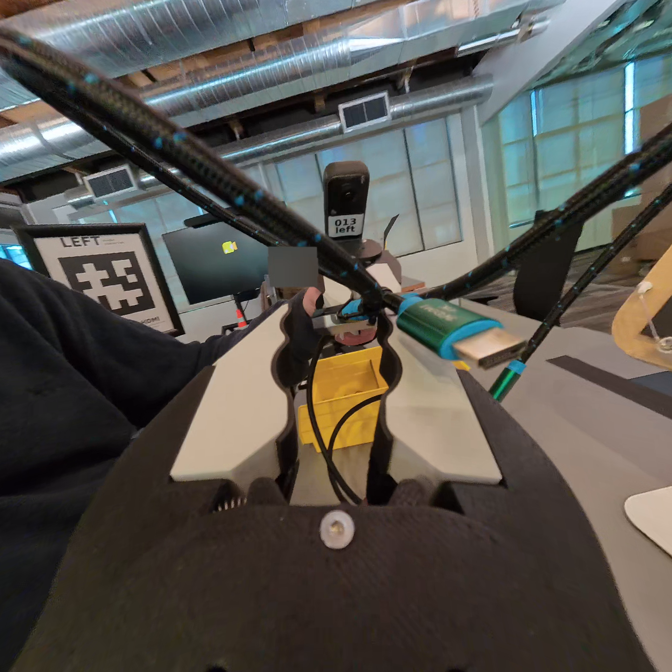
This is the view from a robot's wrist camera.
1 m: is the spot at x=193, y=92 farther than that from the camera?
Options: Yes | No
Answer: Yes
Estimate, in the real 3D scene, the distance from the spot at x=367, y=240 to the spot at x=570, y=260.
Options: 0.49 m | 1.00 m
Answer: 1.00 m
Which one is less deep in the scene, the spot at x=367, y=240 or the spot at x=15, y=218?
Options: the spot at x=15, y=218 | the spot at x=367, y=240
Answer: the spot at x=367, y=240
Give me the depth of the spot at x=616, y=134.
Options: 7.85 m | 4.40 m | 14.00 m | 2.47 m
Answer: 4.40 m
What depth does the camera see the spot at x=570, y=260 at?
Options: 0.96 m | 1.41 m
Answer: 0.96 m
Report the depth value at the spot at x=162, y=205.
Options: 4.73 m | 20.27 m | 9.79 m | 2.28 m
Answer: 4.73 m
